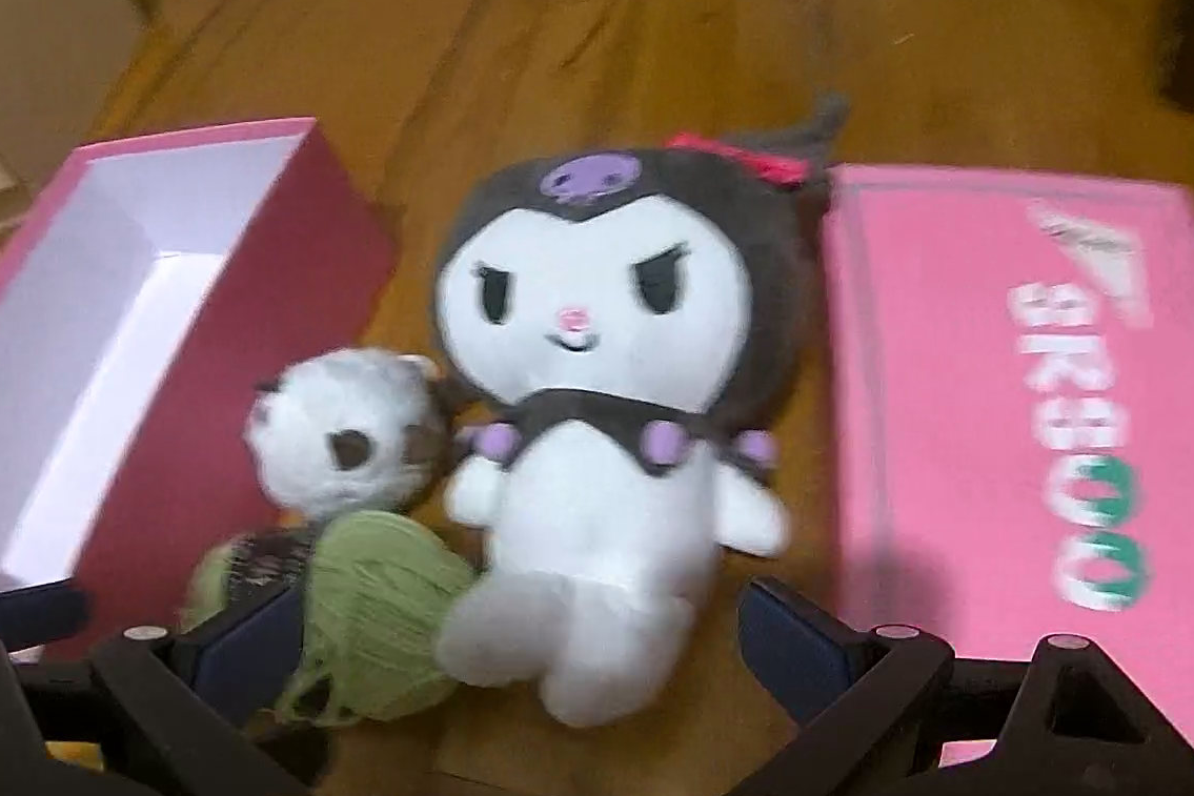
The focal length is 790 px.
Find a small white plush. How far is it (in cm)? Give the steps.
Position in the image: (350, 429)
Opposite edges: (251, 450), (441, 417)
Size in the image = √((441 - 251)² + (450 - 417)²) = 193 px
Real size ≈ 8.3 cm
Depth = focal length · real size / size in the image = 790 · 8.3 / 193 = 34.0 cm
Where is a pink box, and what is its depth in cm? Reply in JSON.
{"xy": [1064, 444], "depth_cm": 24.5}
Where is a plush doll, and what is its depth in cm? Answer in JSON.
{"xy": [625, 302], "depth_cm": 26.0}
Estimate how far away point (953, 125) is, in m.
0.403
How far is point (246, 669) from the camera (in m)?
0.107
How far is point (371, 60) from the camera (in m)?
0.582
